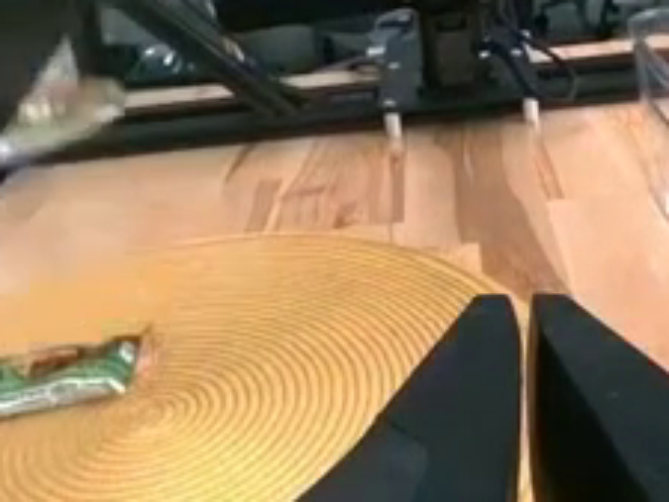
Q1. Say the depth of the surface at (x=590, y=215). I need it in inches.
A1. About 22 in

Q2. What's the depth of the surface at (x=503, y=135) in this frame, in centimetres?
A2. About 71 cm

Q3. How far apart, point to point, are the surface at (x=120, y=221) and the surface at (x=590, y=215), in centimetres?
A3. About 31 cm

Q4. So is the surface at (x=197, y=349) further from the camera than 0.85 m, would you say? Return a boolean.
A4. False

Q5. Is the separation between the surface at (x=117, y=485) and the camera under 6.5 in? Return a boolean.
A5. False

